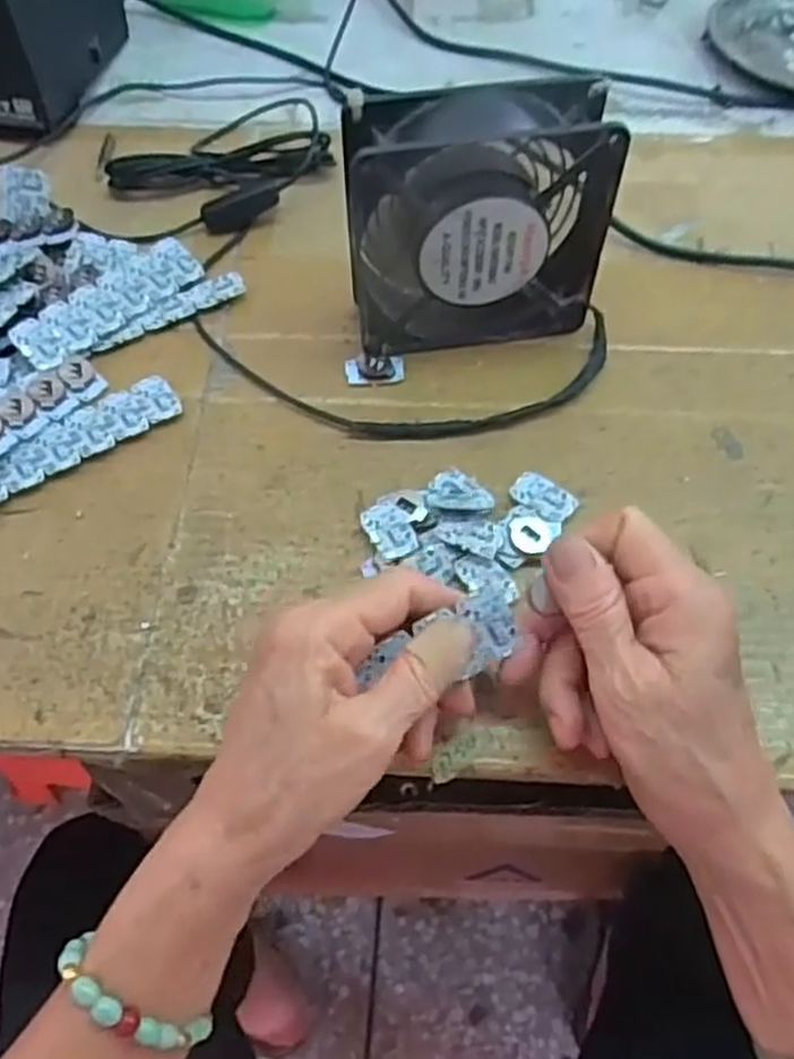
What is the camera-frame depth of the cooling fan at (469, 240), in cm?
39.0
